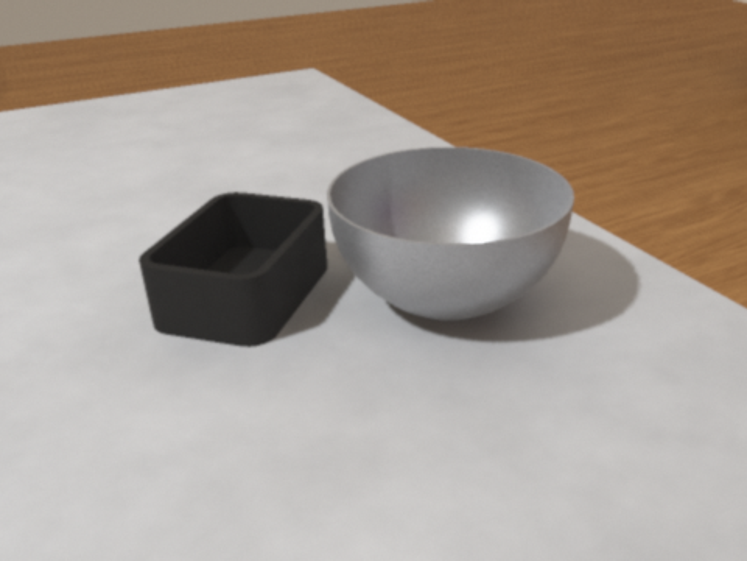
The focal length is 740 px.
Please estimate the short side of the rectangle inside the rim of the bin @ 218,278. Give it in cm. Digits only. 7.3
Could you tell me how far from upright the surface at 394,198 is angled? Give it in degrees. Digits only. 20
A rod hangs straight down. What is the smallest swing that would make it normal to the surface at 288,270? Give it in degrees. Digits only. 90
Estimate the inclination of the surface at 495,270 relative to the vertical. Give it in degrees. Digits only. 8
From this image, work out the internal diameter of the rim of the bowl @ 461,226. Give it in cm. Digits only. 15.0
